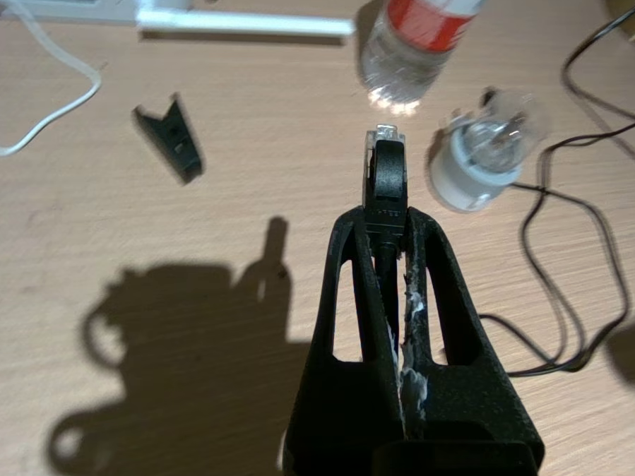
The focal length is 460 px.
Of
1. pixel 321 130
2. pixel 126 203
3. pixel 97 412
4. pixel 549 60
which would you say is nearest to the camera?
pixel 97 412

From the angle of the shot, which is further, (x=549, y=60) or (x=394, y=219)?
(x=549, y=60)

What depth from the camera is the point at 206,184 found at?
331mm

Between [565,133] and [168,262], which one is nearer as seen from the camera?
[168,262]

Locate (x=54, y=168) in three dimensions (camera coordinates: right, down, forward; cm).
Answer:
(-17.3, -4.6, 31.2)

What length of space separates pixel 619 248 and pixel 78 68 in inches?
18.49

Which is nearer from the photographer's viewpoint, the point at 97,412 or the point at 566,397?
the point at 97,412

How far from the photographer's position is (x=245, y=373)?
0.277 meters

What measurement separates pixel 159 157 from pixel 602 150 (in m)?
0.421

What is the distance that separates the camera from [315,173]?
1.161ft

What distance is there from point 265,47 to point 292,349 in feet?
0.865

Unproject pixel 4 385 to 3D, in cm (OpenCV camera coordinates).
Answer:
(-16.5, 7.8, 25.0)

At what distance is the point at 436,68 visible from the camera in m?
0.370

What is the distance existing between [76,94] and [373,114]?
8.99 inches

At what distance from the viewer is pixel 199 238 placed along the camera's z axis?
31.1 cm

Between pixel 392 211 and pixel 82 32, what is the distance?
35.5 cm

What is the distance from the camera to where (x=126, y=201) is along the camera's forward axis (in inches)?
12.26

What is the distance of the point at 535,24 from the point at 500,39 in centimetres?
6.7

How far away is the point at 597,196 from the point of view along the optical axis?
418mm

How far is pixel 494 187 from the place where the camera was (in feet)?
1.106

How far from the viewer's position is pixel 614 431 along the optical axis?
310 millimetres

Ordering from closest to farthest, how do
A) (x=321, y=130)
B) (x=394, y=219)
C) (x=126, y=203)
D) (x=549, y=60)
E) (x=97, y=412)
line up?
(x=394, y=219) → (x=97, y=412) → (x=126, y=203) → (x=321, y=130) → (x=549, y=60)

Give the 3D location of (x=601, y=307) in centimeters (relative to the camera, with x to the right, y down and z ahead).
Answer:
(23.1, 5.7, 35.8)
